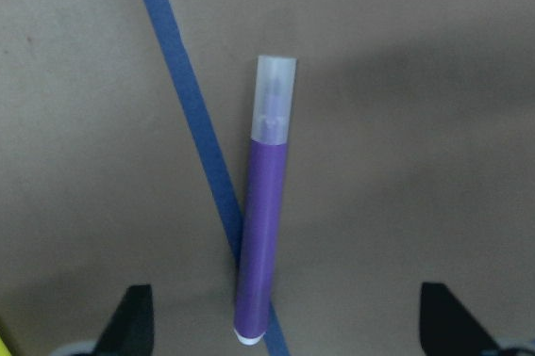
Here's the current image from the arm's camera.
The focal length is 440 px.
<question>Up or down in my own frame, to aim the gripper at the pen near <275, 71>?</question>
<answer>up</answer>
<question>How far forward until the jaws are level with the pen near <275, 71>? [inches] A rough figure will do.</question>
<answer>1</answer>
